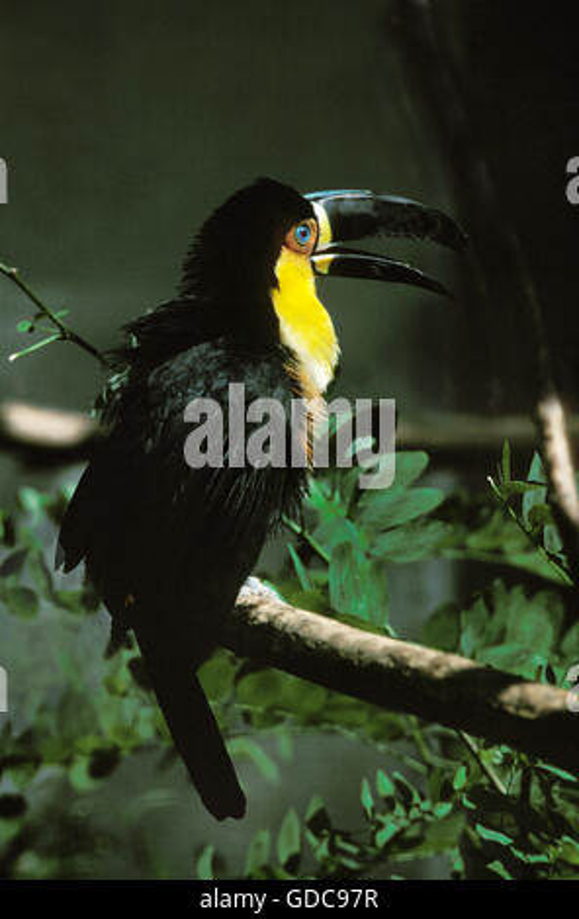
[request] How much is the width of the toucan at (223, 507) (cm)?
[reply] around 14.3 cm
